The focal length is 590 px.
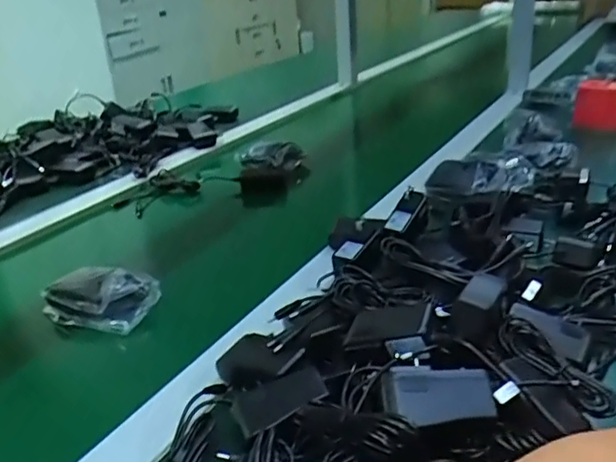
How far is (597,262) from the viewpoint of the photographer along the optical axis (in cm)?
60.0

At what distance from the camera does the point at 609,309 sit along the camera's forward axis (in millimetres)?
546

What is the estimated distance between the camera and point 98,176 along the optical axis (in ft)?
3.382

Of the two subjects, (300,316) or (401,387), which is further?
(300,316)

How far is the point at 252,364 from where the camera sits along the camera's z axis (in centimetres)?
48.2

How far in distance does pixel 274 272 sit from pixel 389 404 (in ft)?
2.107

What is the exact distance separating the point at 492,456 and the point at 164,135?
0.940 m

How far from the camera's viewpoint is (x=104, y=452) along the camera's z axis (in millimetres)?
463

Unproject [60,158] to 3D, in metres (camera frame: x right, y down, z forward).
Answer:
(-0.439, -0.129, 1.053)

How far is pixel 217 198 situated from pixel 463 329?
57.5 cm

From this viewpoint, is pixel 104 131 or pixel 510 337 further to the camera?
pixel 104 131

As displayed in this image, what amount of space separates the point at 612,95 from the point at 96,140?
0.937 meters

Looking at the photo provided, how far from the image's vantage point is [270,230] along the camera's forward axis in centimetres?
97.7

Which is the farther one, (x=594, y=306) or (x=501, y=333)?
(x=594, y=306)

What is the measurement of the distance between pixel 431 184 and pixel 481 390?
0.495 meters

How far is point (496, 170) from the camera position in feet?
2.657

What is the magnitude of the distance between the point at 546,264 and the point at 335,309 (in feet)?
0.745

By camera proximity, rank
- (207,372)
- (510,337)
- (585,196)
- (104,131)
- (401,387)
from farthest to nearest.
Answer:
1. (104,131)
2. (585,196)
3. (207,372)
4. (510,337)
5. (401,387)

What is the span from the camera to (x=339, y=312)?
0.516 m

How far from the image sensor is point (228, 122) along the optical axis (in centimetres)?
139.0

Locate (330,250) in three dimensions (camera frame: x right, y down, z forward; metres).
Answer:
(0.026, 0.022, 0.700)

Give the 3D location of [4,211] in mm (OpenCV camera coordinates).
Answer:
(-470, -31, 921)

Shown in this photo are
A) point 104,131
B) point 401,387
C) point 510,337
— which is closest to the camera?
point 401,387
